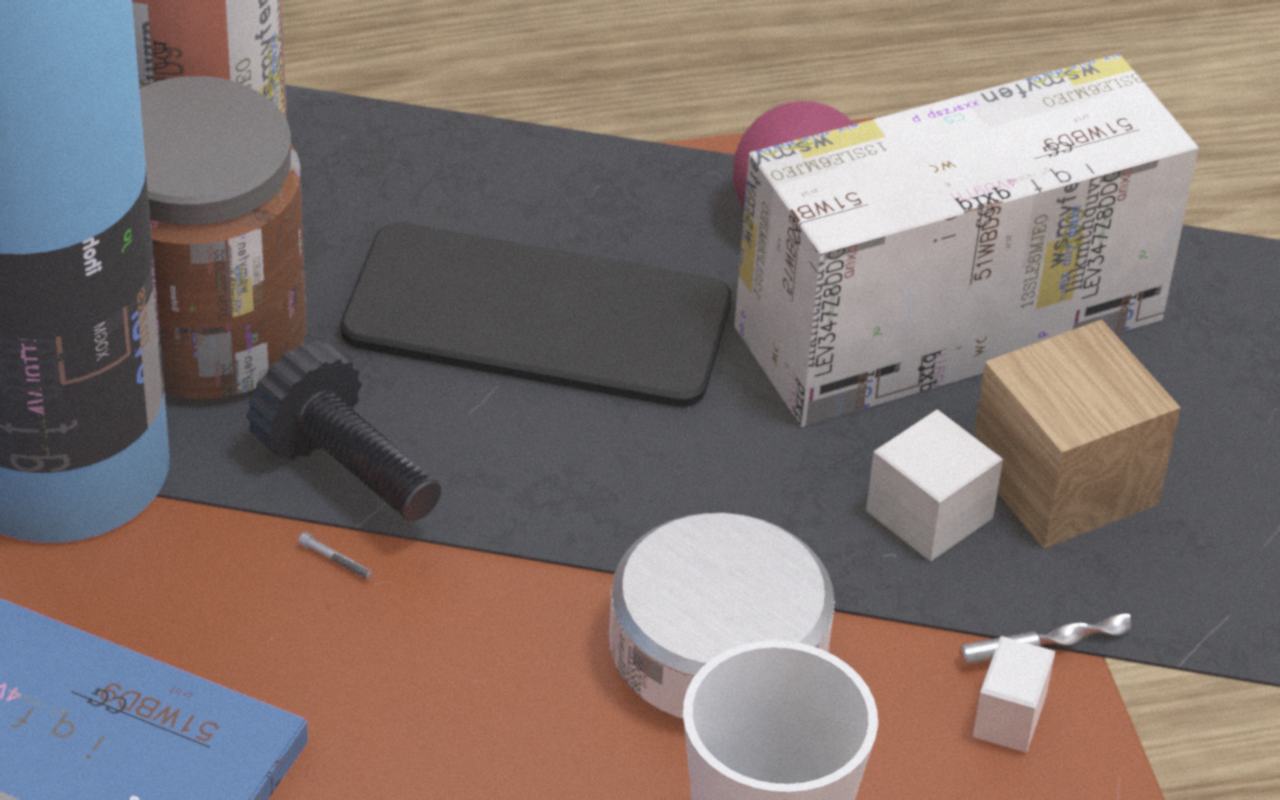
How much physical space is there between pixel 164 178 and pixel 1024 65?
1374 millimetres

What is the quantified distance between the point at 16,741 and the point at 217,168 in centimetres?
23.9

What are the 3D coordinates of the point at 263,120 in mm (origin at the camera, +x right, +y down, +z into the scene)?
(-150, -112, 1342)

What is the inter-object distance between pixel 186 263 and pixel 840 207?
0.853ft

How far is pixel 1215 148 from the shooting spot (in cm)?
253.0

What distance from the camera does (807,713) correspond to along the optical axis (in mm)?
1205

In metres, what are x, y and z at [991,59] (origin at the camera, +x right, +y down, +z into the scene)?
(0.271, -0.263, 2.594)

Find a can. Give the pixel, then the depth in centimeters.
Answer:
(711, 600), 127.5 centimeters

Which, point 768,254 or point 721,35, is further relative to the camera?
point 721,35

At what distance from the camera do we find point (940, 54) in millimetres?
2595

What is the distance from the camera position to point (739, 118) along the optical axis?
2.531m

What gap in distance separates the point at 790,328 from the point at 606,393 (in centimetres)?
8.4

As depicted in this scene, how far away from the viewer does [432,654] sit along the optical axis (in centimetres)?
129.9

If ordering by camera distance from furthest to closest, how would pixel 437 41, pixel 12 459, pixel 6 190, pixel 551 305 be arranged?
1. pixel 437 41
2. pixel 551 305
3. pixel 12 459
4. pixel 6 190

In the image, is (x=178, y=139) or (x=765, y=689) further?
(x=178, y=139)

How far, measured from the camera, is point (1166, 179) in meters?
1.381

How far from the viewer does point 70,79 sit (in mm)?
1172

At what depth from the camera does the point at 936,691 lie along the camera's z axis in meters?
1.296

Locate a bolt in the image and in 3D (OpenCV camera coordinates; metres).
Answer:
(333, 555), at (-0.121, 0.061, 1.327)
